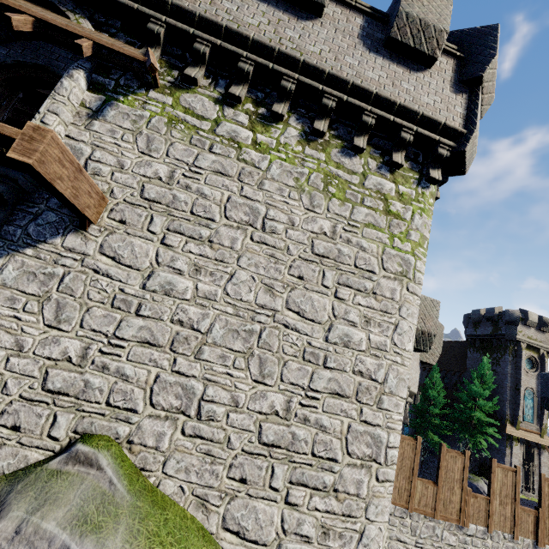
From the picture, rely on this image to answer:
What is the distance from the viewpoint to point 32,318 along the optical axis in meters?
4.43

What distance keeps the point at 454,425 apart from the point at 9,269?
127ft

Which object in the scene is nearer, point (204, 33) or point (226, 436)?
point (226, 436)

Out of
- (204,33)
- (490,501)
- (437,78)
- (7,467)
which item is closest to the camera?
(7,467)

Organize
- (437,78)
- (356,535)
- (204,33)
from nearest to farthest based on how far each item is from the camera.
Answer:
(356,535)
(204,33)
(437,78)

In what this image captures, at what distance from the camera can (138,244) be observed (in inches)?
198

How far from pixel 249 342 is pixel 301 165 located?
3.97m

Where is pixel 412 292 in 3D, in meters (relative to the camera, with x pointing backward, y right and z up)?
(-5.96, 2.99, -0.38)

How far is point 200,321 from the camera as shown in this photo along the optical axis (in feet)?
16.2

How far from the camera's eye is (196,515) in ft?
13.9

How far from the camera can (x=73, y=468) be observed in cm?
381

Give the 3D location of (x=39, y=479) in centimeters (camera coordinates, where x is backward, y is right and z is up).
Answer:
(-368, -316, -274)

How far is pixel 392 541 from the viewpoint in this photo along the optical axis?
845 cm

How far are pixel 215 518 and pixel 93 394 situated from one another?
2739 millimetres

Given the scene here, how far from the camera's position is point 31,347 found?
4340mm

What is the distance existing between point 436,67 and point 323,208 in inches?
199

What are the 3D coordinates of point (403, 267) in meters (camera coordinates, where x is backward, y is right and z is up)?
(-6.01, 2.83, 0.16)

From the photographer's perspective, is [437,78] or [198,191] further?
[437,78]

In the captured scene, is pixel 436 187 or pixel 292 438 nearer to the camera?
pixel 292 438

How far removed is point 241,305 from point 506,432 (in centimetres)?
4048

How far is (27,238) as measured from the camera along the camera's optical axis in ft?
15.4

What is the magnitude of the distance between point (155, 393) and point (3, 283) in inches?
120

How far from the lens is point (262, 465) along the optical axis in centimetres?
458
